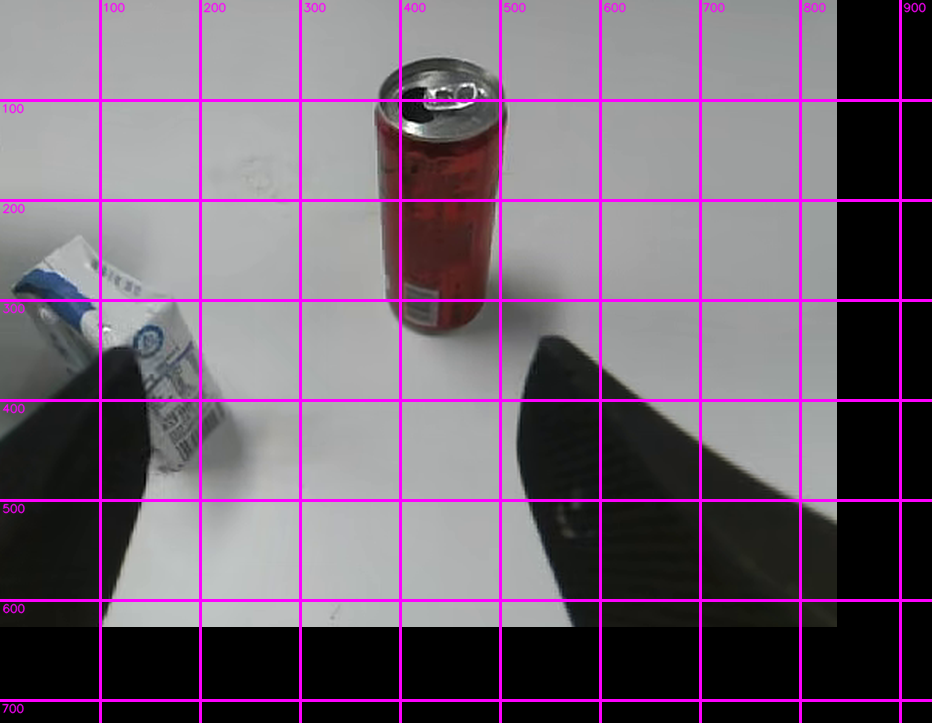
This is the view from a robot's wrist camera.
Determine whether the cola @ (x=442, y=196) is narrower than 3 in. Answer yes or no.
yes

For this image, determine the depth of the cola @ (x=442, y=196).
12.9 in

